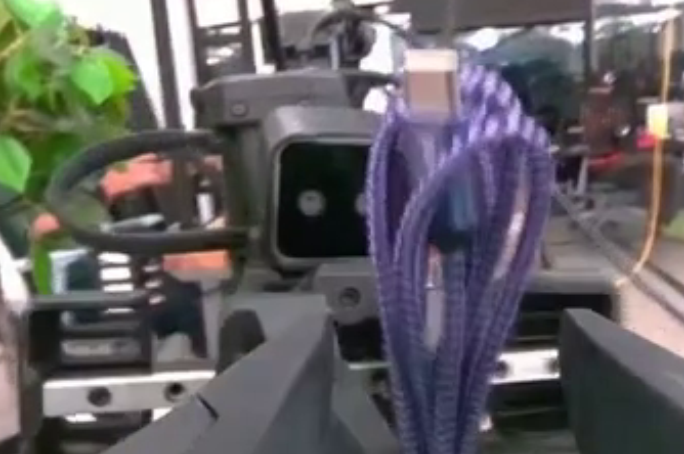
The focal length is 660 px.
> How much further along its pointing direction must the tool tip go to reach the level of the silver plug at (431, 74)?
11 millimetres
> Is the closest approach of the TCP's axis to the silver plug at (431, 74) within 30 millimetres?
nope
